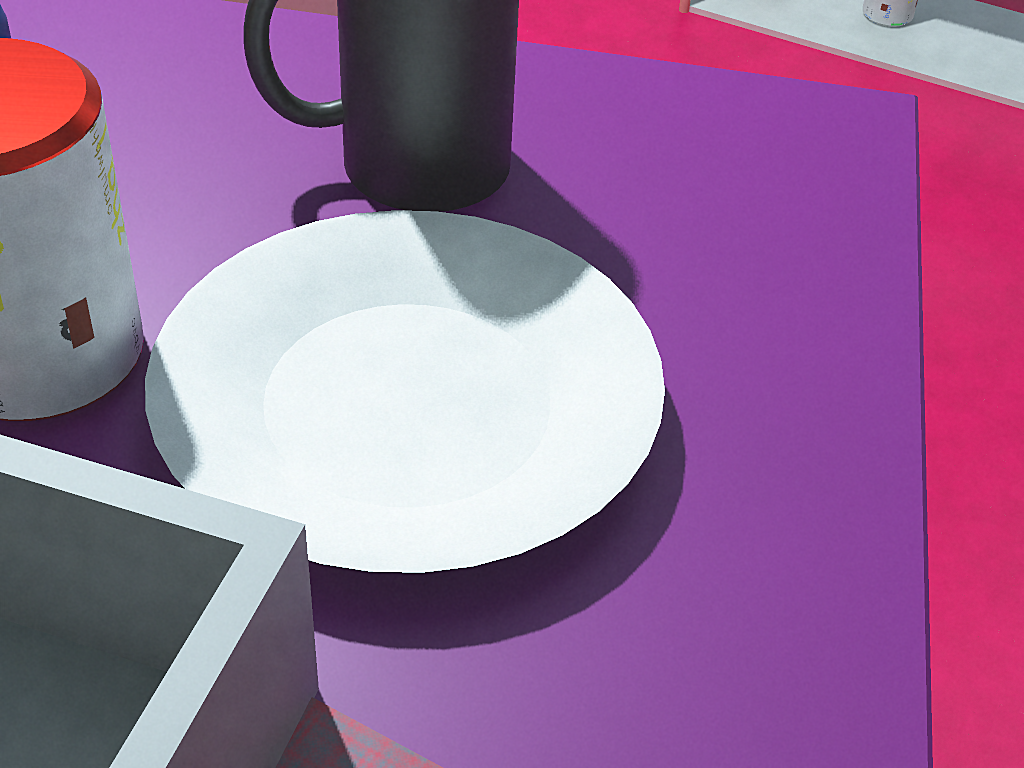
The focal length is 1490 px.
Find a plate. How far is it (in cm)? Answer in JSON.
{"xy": [407, 388], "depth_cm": 52.5}
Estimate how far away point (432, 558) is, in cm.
45.4
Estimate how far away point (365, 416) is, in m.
0.515
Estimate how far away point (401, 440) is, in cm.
50.7
